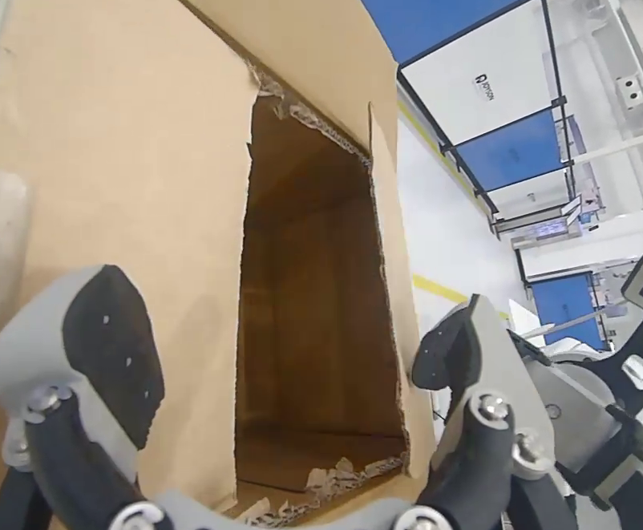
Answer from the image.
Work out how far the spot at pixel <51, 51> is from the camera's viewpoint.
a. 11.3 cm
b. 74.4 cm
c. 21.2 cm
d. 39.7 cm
a

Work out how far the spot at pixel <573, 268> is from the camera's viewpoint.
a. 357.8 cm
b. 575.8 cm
b

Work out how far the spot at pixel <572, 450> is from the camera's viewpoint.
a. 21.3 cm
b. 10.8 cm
a

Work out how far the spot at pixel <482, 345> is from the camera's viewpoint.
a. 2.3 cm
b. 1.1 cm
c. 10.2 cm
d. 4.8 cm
c

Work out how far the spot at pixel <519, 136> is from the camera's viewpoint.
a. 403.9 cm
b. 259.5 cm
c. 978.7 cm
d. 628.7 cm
a

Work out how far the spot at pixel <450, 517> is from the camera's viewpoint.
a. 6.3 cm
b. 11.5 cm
a

